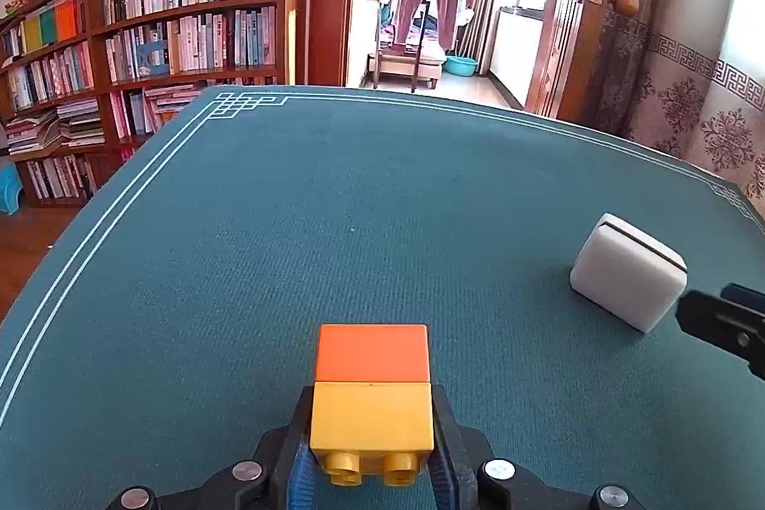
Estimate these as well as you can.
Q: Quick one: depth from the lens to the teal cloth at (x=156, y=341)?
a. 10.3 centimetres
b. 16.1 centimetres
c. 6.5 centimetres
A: b
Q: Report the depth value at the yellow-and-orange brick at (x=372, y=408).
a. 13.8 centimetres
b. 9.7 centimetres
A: b
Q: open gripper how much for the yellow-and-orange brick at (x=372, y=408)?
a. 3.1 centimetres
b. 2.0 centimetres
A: a
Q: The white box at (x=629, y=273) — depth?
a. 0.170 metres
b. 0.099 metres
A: a
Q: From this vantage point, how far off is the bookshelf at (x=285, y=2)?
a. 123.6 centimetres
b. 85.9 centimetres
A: b
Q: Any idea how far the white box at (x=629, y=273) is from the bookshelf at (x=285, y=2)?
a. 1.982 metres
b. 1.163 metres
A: b
